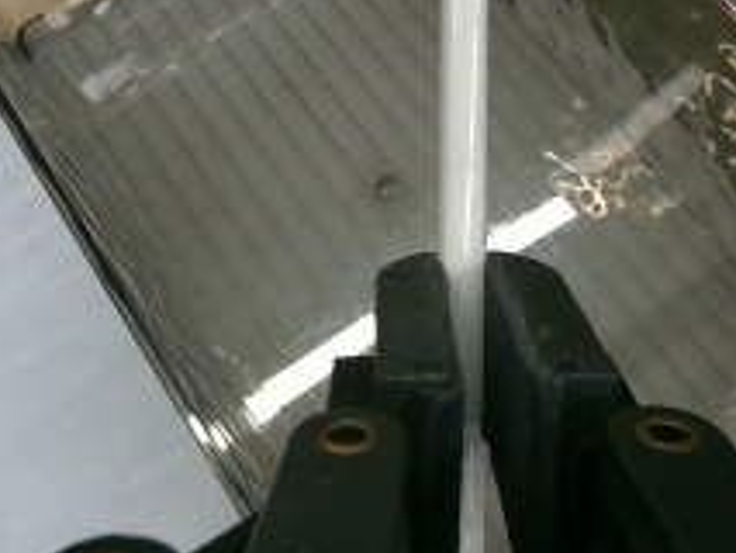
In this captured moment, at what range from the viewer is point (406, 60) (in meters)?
0.25

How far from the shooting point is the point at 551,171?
0.24 m

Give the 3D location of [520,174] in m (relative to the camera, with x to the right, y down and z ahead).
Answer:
(0.049, -0.033, 0.240)

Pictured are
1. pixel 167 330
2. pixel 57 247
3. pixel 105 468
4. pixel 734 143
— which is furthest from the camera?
pixel 57 247

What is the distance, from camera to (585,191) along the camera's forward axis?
0.24 m

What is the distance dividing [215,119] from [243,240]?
45 mm

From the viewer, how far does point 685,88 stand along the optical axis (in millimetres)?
205

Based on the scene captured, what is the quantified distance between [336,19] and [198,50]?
0.05 meters

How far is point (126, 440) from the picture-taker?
227 millimetres

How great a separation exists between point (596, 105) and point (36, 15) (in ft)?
0.65

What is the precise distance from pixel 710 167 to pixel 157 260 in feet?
0.56

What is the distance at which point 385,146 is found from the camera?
24.5cm

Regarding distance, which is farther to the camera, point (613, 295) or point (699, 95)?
point (613, 295)

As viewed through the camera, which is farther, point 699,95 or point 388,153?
point 388,153

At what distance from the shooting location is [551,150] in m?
0.24

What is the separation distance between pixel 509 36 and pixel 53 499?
206mm

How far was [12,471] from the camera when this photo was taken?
226 mm

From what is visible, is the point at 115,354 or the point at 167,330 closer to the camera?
the point at 167,330

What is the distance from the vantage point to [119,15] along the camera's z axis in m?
0.27

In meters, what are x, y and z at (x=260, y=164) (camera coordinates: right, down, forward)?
(-0.035, -0.037, 0.247)

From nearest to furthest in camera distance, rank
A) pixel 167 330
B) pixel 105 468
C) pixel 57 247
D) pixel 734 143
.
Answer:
1. pixel 167 330
2. pixel 734 143
3. pixel 105 468
4. pixel 57 247

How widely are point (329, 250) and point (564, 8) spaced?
108 millimetres

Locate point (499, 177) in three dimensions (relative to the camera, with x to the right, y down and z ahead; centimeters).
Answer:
(4.3, -3.2, 24.0)
